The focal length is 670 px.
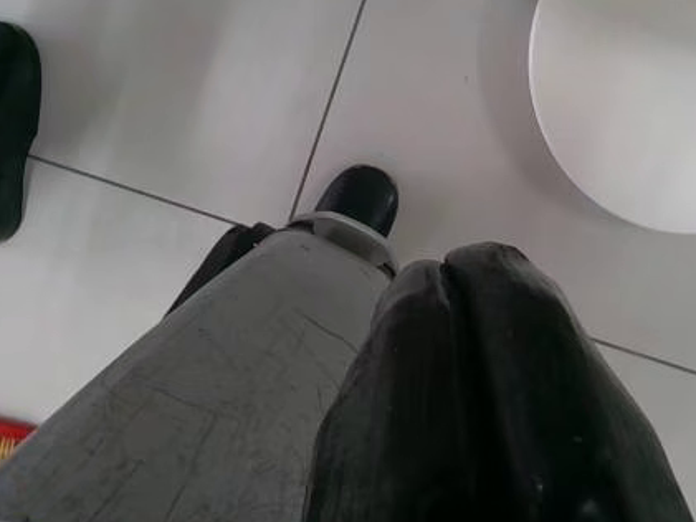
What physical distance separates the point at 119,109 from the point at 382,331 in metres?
0.57

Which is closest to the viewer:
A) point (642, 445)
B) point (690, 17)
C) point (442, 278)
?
point (642, 445)

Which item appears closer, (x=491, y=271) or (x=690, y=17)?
(x=491, y=271)

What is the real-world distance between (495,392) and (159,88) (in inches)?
22.72

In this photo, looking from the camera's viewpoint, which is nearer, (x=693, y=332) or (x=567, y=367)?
(x=567, y=367)

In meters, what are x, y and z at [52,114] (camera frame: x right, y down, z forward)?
(-0.260, -0.130, 0.602)

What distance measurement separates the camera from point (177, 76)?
1.922 ft

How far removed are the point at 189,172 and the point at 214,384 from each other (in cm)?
49.3

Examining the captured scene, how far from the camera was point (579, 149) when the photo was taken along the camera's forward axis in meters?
0.55

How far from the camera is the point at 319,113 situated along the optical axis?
594mm

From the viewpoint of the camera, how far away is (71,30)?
58.1 cm

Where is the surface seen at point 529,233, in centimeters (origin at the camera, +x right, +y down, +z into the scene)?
(16.8, -2.6, 61.3)

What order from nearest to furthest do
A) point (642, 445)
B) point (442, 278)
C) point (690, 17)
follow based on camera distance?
point (642, 445) → point (442, 278) → point (690, 17)

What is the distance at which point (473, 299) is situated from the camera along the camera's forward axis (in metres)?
0.07

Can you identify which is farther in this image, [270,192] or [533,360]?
[270,192]

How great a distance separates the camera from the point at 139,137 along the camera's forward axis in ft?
1.96

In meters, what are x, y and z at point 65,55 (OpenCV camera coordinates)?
(-0.244, -0.178, 0.586)

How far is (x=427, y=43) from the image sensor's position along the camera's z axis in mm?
579

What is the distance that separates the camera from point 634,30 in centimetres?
53.4

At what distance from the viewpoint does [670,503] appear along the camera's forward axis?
60mm

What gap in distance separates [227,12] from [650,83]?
36.6 cm

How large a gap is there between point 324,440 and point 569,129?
531 mm

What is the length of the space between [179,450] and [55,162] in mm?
521
